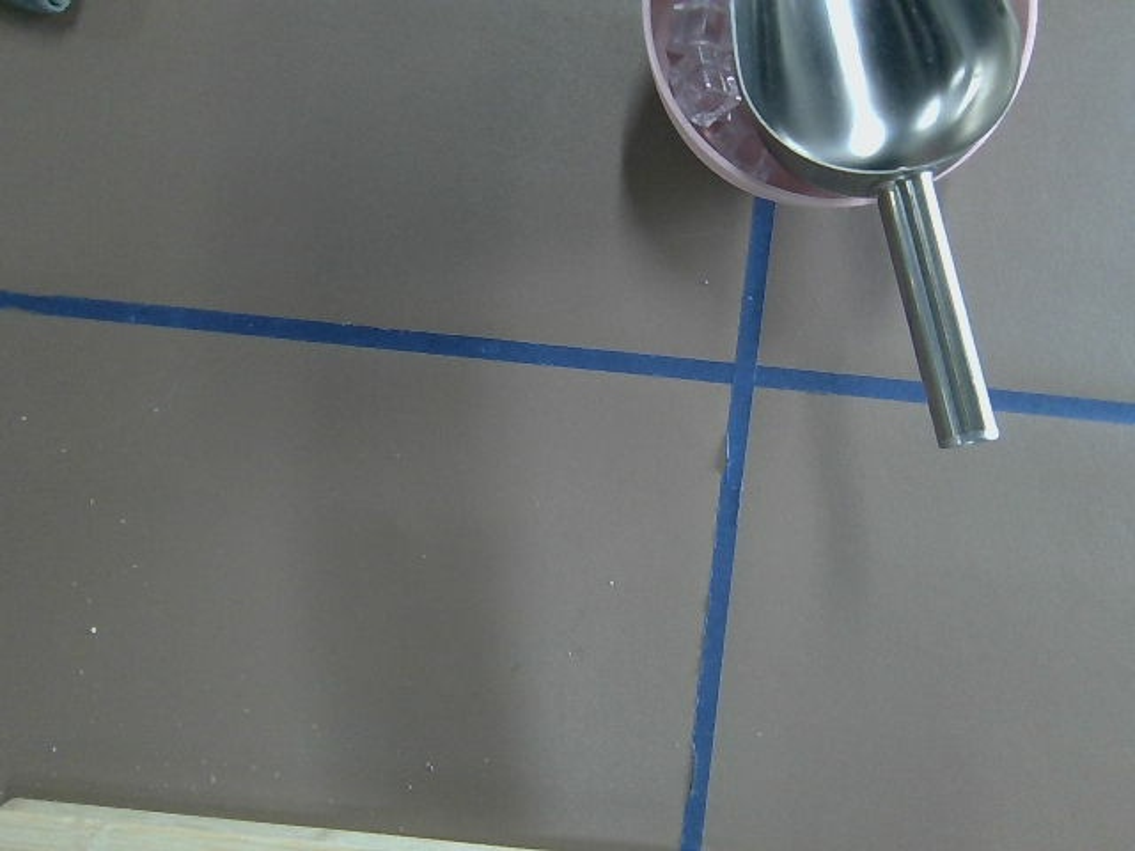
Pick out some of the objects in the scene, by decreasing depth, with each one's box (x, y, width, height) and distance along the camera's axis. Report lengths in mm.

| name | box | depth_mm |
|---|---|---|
| clear ice cube | [670, 46, 71, 82] | 337 |
| pink bowl | [642, 0, 397, 207] | 315 |
| metal scoop | [732, 0, 291, 447] | 293 |

